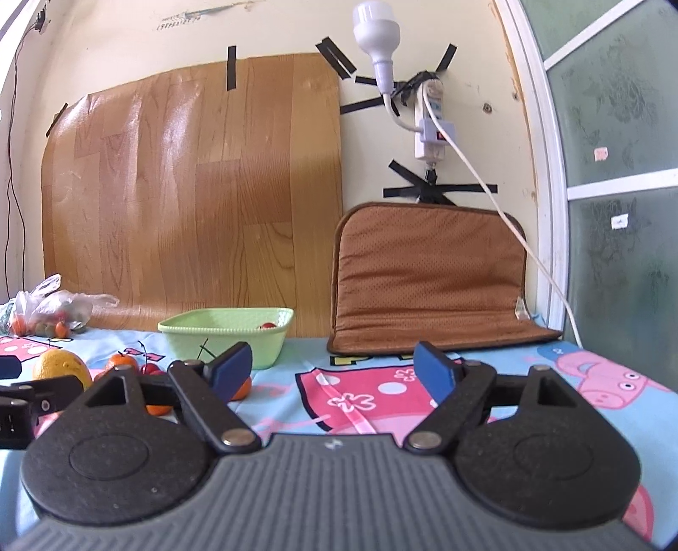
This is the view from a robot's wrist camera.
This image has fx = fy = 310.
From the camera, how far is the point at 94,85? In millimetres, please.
526 mm
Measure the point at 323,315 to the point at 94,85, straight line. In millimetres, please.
806 mm
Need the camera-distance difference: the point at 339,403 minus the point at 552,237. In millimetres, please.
-237 mm
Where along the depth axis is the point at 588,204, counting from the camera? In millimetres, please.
410 mm
